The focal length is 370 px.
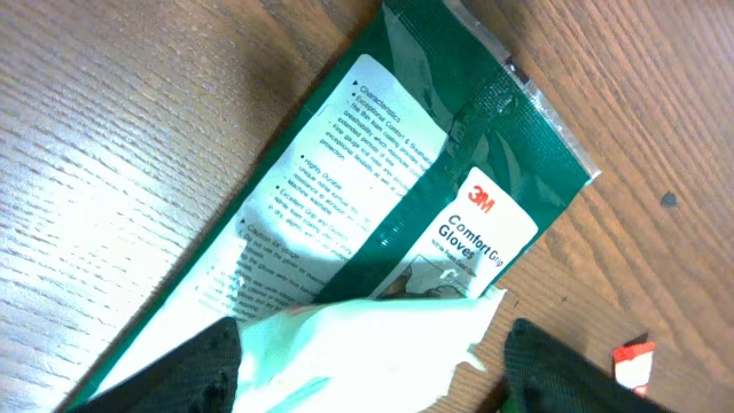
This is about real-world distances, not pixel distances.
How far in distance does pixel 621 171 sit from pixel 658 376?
0.205 meters

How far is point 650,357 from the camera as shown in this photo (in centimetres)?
28.2

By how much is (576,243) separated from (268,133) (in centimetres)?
19.3

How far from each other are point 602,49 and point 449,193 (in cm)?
11.7

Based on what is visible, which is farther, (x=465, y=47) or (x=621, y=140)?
(x=621, y=140)

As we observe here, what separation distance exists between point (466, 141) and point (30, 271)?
0.182m

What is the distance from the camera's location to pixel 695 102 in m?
0.225

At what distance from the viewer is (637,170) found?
22.7cm

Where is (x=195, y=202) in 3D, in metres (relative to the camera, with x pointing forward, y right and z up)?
(0.152, -0.071, 0.002)

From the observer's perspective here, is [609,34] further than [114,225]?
Yes

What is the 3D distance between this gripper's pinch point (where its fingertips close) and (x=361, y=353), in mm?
65

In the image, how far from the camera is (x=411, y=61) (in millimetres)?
152

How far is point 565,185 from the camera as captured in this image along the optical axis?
19.6 centimetres

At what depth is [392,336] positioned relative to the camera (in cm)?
15.7

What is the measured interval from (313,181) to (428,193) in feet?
0.168

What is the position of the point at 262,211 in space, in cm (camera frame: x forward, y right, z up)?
(15.1, -4.3, -0.2)

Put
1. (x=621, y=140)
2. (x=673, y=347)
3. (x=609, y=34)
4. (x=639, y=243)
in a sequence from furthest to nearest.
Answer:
(x=673, y=347)
(x=639, y=243)
(x=621, y=140)
(x=609, y=34)

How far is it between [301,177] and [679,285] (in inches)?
11.75

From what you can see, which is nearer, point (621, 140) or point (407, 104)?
point (407, 104)

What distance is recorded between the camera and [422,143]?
0.160 m

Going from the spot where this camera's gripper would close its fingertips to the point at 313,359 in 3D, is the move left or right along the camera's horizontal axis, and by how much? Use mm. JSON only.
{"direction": "left", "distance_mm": 21}

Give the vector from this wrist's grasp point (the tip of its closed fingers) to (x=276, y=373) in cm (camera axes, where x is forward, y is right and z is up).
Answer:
(4.9, -3.5, -3.1)

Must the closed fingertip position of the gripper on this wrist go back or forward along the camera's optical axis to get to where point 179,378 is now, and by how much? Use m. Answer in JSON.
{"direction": "back", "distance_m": 0.026}

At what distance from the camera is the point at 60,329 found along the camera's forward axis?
15.0cm

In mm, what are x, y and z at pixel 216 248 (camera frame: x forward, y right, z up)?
(154, -64, -17)

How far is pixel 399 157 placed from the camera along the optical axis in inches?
6.24

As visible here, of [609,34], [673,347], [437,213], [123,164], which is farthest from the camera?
[673,347]
